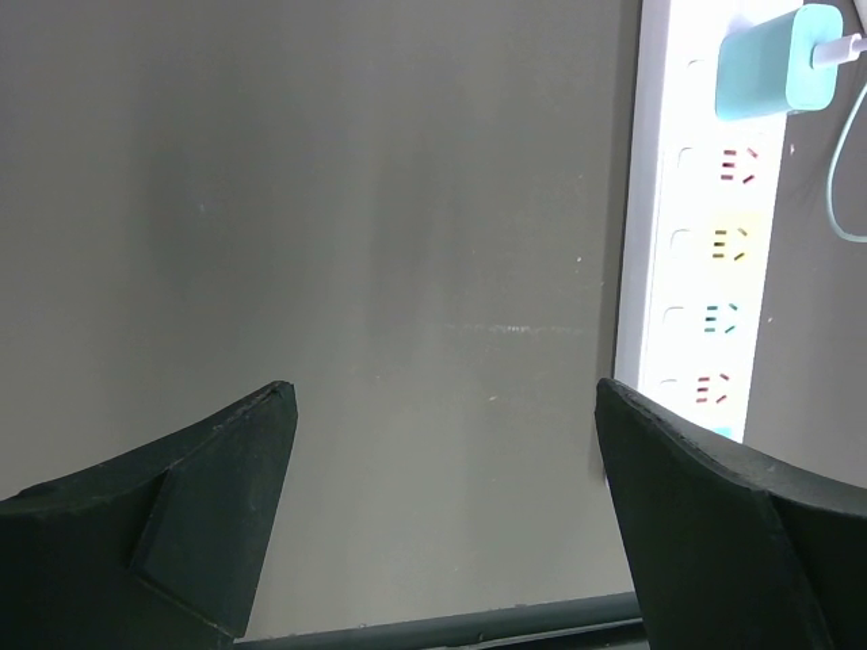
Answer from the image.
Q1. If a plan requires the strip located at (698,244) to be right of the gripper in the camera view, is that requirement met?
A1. Yes

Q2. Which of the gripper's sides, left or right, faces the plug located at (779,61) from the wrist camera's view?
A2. Right

